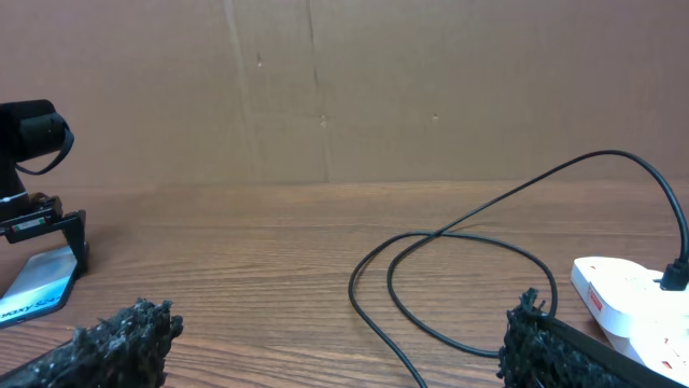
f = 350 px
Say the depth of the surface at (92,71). 67.2 cm or so.
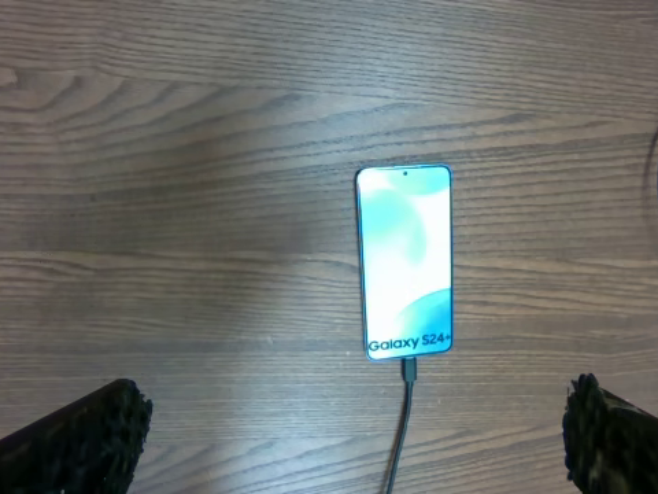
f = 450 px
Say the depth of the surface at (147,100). 31.9 cm or so.
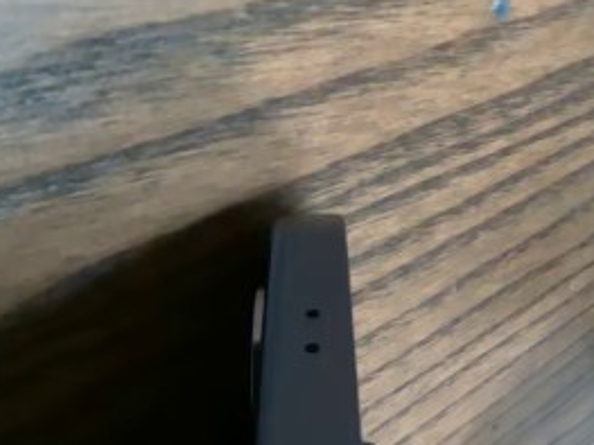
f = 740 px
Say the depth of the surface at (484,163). 10.9 cm or so.
